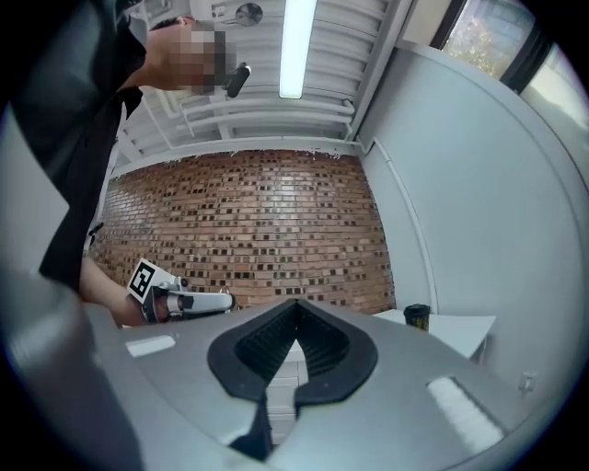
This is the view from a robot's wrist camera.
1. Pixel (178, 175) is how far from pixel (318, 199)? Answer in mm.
1585 millimetres
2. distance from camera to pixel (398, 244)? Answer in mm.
1018 millimetres
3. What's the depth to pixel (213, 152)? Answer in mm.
1367 millimetres
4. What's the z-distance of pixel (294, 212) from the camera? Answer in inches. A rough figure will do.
47 inches
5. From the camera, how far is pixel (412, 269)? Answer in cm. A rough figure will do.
86 centimetres
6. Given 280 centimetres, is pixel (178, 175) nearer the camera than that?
yes
